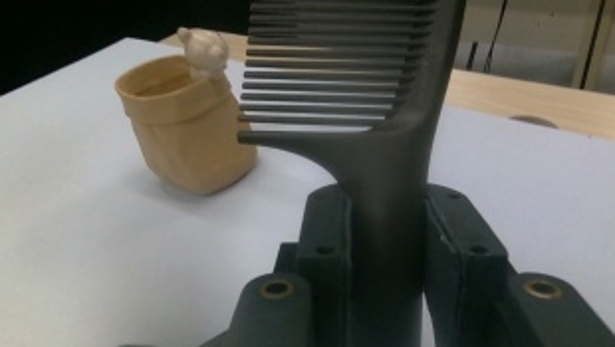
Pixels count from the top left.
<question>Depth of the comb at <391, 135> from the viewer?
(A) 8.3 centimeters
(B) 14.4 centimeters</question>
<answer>(A)</answer>
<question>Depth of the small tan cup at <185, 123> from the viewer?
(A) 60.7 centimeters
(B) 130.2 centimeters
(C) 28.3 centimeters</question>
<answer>(C)</answer>
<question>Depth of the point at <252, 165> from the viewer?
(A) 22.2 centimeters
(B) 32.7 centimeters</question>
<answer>(B)</answer>
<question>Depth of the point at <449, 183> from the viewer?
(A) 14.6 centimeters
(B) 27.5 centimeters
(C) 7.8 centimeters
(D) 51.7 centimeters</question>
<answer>(B)</answer>
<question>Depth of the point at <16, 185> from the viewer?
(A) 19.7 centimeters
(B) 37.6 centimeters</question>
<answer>(B)</answer>
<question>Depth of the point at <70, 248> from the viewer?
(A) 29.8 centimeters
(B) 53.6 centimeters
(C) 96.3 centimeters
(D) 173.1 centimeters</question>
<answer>(A)</answer>
